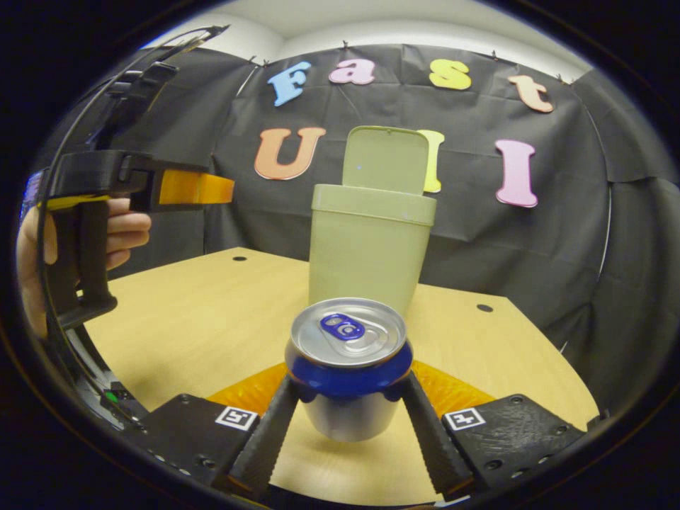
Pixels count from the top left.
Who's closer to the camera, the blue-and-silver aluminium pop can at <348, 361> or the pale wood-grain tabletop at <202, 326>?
blue-and-silver aluminium pop can
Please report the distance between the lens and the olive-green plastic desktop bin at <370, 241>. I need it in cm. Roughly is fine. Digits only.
34
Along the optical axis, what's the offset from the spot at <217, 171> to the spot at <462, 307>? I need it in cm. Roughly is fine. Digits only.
-38
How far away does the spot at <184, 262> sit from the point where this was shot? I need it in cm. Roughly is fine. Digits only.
69
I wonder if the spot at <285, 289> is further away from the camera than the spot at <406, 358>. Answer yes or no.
yes
